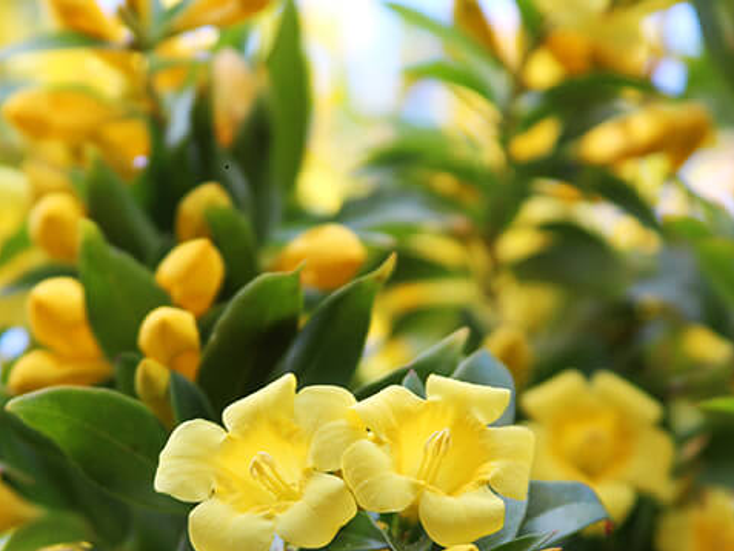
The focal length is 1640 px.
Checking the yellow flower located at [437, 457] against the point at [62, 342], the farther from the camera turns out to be the point at [62, 342].
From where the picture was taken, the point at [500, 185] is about 41 centimeters away.
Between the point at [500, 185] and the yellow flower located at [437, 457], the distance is 17 centimeters.
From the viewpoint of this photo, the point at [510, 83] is 40 centimeters away.
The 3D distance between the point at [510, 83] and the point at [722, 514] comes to 12 centimeters.
